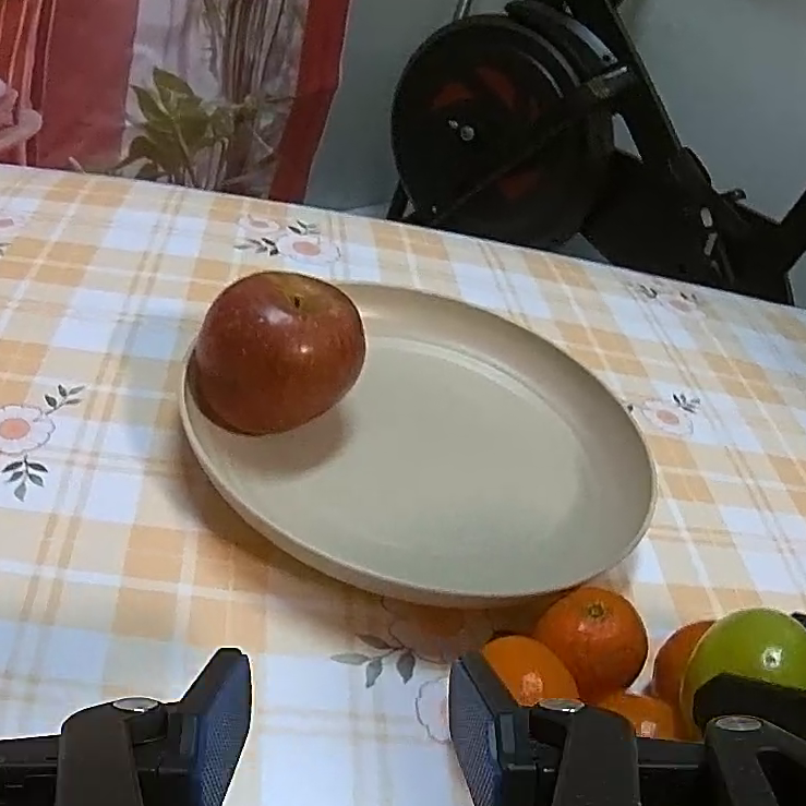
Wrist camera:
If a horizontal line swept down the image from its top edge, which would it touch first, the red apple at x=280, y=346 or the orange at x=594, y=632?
the red apple
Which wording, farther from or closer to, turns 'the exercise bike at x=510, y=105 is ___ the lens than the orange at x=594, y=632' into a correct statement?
farther from
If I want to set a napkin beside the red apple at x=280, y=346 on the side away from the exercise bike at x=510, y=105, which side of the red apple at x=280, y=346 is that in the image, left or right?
left
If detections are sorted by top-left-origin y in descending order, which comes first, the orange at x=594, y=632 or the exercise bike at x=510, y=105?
the orange
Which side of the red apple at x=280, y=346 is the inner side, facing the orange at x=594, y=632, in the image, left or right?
right
